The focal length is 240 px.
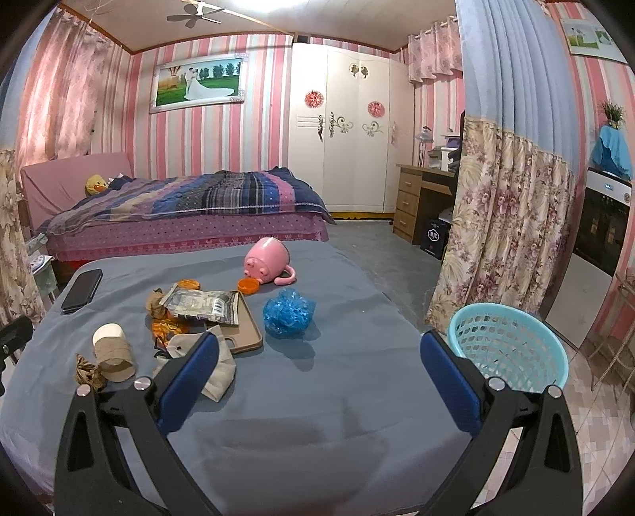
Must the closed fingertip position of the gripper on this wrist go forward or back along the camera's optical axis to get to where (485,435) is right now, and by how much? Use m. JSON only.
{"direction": "back", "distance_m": 0.089}

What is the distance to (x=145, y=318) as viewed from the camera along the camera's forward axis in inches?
12.88

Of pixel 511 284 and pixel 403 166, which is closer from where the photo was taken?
pixel 511 284

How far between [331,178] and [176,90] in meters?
2.446

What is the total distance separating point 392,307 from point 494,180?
712 mm

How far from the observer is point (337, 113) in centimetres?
238.1

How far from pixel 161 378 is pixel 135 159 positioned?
3.703 m

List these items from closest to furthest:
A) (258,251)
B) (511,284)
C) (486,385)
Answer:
(486,385) → (258,251) → (511,284)

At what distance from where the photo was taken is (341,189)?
2756 millimetres

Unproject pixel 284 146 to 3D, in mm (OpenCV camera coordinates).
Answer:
(-430, -1464, 2895)

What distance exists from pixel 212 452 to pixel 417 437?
204 mm

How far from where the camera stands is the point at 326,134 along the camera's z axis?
2457mm

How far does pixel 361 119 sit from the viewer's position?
2.465 m

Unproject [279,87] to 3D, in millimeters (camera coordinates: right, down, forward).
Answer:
(-505, -2269, 2593)

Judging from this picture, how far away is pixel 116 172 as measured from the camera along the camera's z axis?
208.9 centimetres

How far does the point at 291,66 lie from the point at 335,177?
4.776 feet

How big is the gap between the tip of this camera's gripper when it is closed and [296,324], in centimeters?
18.1

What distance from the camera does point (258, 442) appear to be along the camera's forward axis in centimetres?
18.3

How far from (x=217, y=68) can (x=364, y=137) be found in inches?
85.45

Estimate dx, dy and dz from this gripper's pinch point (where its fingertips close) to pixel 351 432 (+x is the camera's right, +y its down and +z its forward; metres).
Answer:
(0.033, 0.136, 0.071)

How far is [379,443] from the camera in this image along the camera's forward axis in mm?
186

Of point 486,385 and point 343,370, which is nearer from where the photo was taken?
point 486,385

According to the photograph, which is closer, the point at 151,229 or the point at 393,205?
the point at 151,229

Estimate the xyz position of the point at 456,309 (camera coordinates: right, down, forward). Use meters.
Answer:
(0.582, 0.208, 0.900)

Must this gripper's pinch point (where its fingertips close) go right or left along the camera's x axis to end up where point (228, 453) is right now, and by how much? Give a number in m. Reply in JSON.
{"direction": "left", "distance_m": 0.085}

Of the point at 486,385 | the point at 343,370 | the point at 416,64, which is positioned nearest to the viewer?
the point at 486,385

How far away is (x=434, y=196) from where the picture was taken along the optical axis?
199.8 cm
